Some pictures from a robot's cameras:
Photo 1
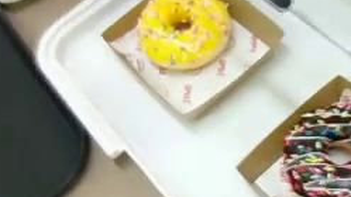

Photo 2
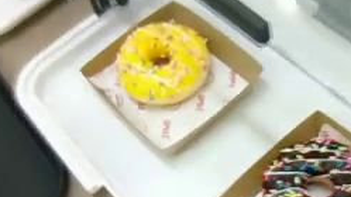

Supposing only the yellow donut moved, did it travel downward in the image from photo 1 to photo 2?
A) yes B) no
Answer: A)
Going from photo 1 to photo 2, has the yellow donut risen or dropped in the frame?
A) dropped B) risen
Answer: A)
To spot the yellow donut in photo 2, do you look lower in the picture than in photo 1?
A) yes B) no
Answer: A)
